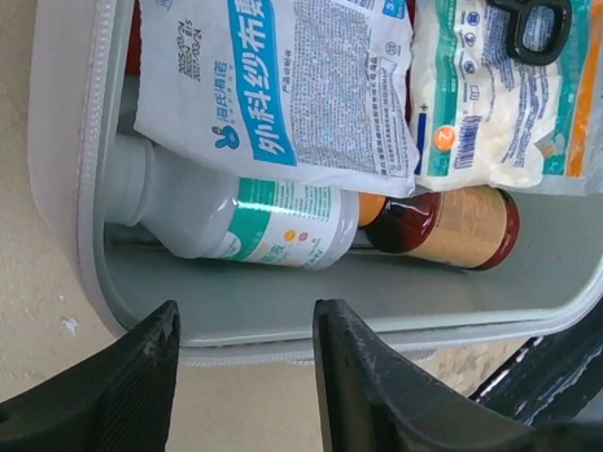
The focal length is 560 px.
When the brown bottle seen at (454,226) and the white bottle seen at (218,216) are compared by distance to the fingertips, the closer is the white bottle.
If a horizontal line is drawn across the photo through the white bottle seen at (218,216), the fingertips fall below it.
